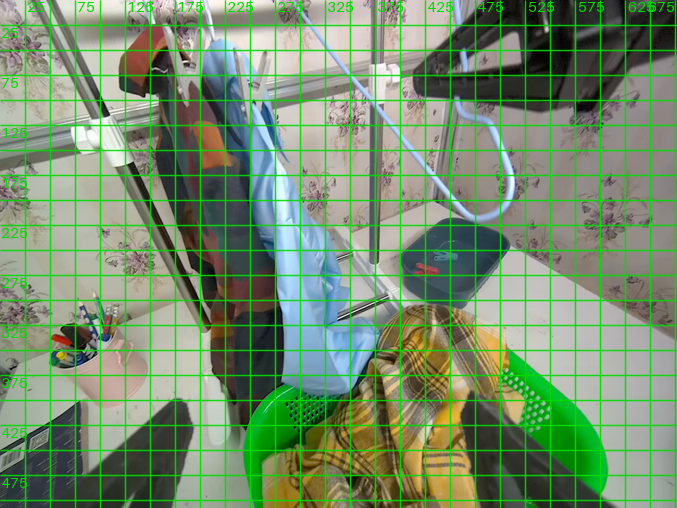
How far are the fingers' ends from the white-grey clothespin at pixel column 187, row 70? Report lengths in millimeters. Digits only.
258
